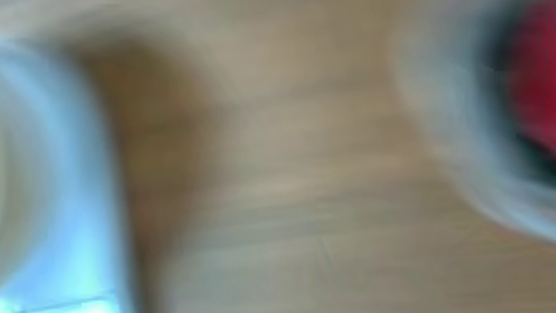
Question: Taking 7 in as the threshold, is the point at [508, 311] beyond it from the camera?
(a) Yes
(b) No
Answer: a

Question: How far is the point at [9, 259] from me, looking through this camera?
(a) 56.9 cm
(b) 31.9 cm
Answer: b

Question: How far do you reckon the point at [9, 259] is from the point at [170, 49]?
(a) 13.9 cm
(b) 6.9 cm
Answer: a

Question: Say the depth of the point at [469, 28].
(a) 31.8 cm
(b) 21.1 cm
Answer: a

